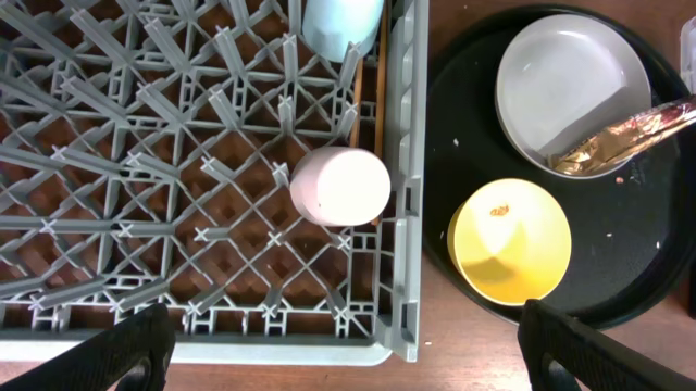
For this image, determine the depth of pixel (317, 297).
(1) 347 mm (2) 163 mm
(1) 347 mm
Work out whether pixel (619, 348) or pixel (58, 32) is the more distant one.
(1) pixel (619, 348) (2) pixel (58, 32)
(2) pixel (58, 32)
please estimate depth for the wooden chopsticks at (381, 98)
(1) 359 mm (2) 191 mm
(1) 359 mm
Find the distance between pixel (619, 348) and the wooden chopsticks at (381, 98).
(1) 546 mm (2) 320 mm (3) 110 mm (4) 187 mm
(2) 320 mm
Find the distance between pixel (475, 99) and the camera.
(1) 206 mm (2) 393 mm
(2) 393 mm
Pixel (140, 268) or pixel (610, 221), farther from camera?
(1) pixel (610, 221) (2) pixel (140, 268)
(1) pixel (610, 221)
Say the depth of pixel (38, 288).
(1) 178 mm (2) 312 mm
(2) 312 mm
